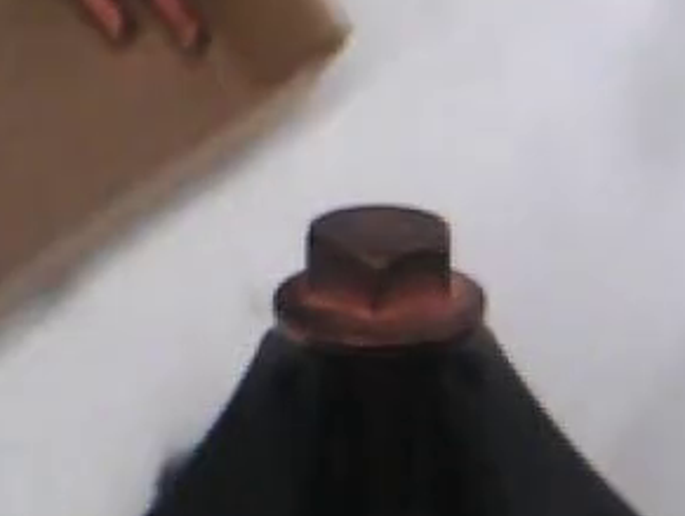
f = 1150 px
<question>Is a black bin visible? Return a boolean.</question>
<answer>false</answer>
<question>I'd like the distance from the camera to the point at x=323, y=462. No need to be exact.</question>
<answer>approximately 10 cm</answer>
<question>Find a copper bolt. Give the pixel, then the depth in cm.</question>
<answer>x=380, y=274, 10 cm</answer>
